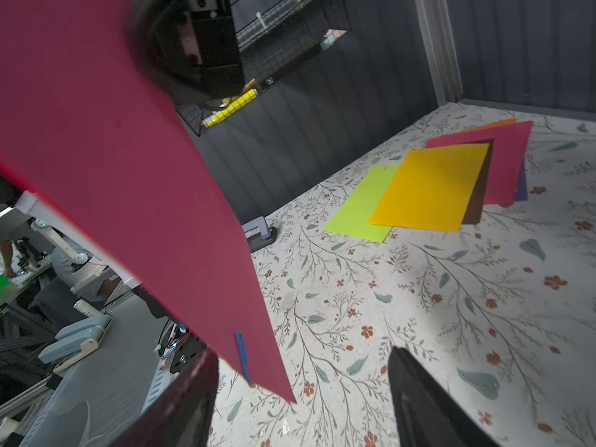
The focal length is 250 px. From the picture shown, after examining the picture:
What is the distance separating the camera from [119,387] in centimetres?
51.5

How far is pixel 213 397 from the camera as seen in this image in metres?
0.093

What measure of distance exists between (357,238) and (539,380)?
0.284 metres

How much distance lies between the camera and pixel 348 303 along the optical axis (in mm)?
363

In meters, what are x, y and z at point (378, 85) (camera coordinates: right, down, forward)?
(0.216, -0.346, 0.659)

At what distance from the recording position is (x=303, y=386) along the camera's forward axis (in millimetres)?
312

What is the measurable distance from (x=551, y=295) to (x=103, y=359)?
85.7 cm

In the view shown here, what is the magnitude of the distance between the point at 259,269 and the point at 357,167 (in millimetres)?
348

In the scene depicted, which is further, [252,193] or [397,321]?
[252,193]

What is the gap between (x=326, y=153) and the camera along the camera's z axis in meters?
0.730

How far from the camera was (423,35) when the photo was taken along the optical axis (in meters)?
0.609

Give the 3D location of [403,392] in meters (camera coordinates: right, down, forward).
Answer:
(0.035, 0.052, 0.082)

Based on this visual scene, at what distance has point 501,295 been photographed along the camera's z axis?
0.262 m

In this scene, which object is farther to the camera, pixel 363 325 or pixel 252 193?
pixel 252 193

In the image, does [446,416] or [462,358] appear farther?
[462,358]

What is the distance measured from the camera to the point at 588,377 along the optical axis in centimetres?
19.1

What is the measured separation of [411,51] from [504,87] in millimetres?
235
